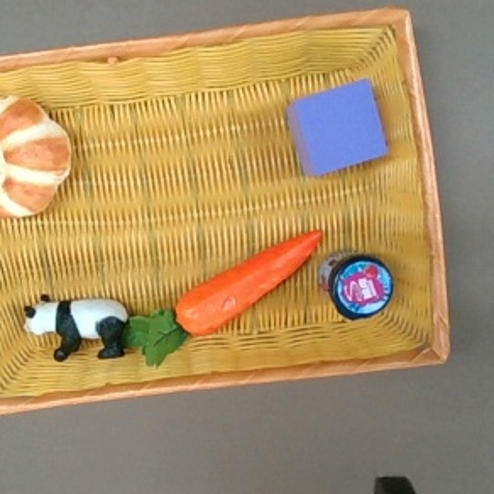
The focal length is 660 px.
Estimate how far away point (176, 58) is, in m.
0.518
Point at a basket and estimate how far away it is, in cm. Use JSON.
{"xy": [185, 183], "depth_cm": 57.6}
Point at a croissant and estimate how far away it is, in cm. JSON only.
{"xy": [31, 142], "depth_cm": 52.3}
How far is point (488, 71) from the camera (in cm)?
56.4
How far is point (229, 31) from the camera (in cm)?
50.3
